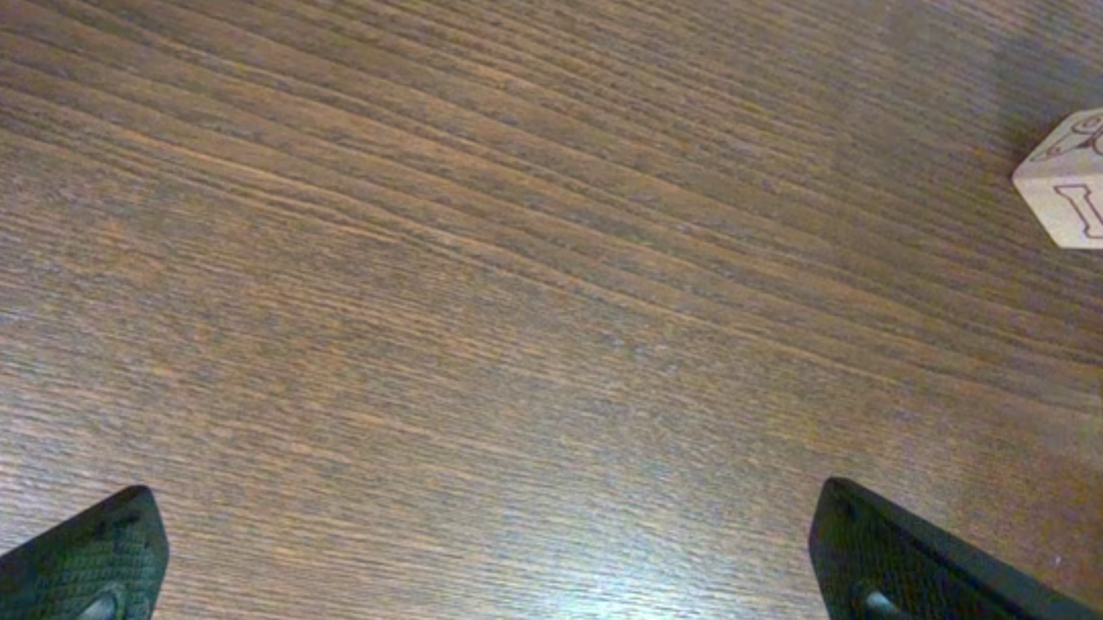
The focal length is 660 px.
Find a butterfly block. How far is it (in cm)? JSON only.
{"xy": [1077, 178], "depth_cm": 17.6}
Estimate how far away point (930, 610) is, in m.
0.071
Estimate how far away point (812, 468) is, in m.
0.191
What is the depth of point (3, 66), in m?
0.146
